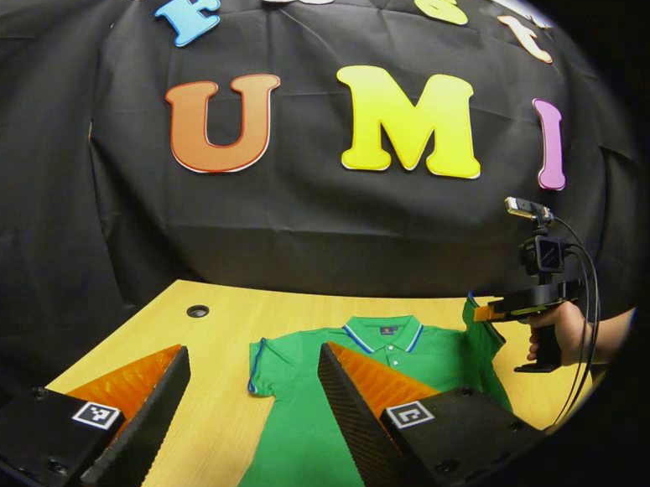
farther from camera (the black cloth wall at (61, 186) vs the green polo shirt at (304, 437)) = black cloth wall
distance camera to the surface at (326, 330) (cm) = 52
estimated depth of the wooden worktop at (221, 437) (cm) = 24
further back: the surface at (341, 268) or the surface at (263, 343) = surface at (341, 268)
the surface at (169, 154) depth (cm) = 58
farther one between the surface at (117, 194) and the surface at (277, 338) = surface at (117, 194)
